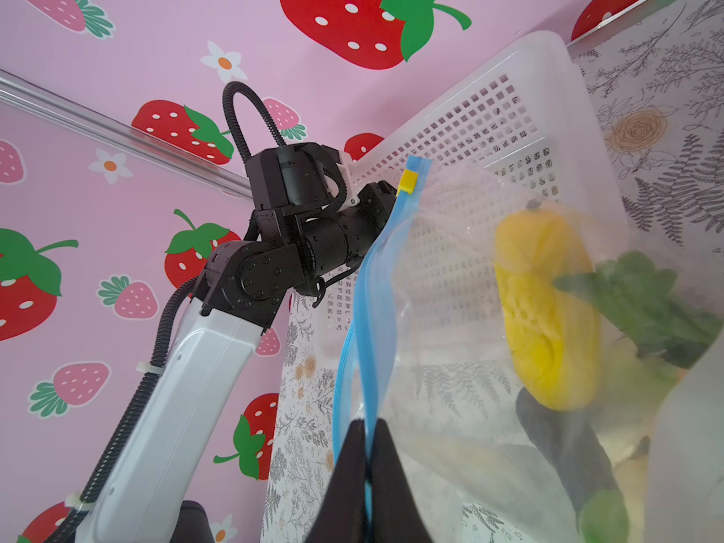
Please tell me the depth of pixel x=304, y=181 as seen from the camera. (Unit: inches) Roughly is fine. Return JSON.

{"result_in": 11}

What's the depth to pixel x=122, y=17 (inches)? Roughly is fine. Return JSON.

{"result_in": 16}

Which is nearest the camera out of pixel x=344, y=34 and pixel x=46, y=208? Return JSON.

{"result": "pixel x=344, y=34"}

When you look at this picture and think about how far things are from the camera, which would you say is nearer, pixel x=297, y=378 or pixel x=497, y=41? Return JSON.

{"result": "pixel x=497, y=41"}

Estimate the real-world distance between pixel x=497, y=41 and pixel x=304, y=181. (Unit: inches) Roughly is fine. Return JSON.

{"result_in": 12}

What distance separates pixel x=32, y=390 from the camera (inches)? Roughly is fine. Return JSON.

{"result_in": 19}

How far apart, point to point, are pixel x=46, y=208 and pixel x=344, y=34 (inches)? Roughly is fine. Return JSON.

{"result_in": 22}

what's the real distance pixel x=297, y=378 to pixel x=122, y=17
(Unit: inches) Roughly is fine. Return JSON.

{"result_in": 23}

